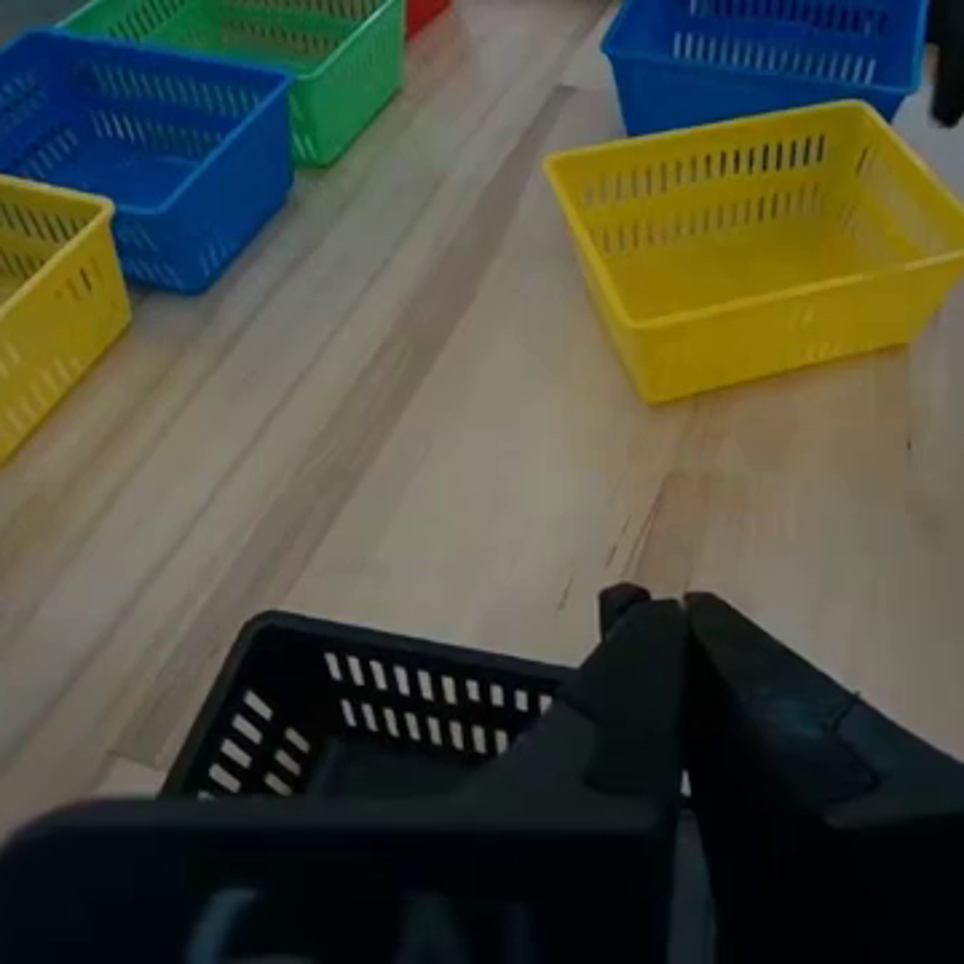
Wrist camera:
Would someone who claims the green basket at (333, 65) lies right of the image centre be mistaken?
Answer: yes
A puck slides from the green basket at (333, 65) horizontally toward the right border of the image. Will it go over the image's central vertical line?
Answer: yes
